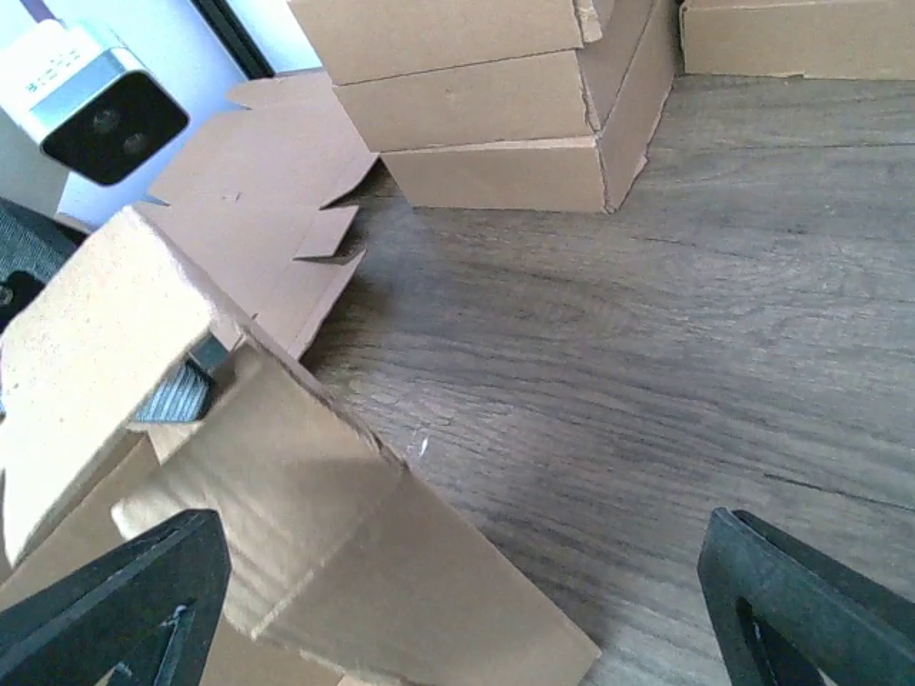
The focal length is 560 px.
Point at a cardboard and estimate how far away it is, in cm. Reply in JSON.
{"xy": [554, 93], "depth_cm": 33.8}
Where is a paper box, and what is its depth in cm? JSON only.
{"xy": [360, 575], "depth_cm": 12.9}
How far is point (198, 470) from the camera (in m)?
0.12
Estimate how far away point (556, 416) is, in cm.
32.8
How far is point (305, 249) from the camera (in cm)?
51.4
